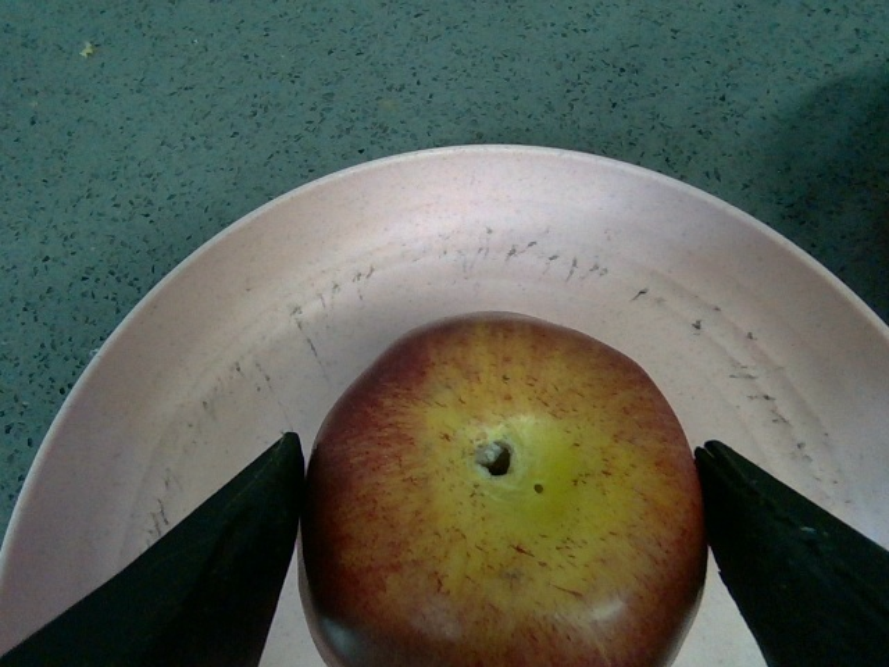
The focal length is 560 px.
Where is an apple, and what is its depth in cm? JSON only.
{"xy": [504, 513], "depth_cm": 7.8}
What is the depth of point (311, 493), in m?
0.088
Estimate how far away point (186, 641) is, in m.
0.060
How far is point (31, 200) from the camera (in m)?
0.198
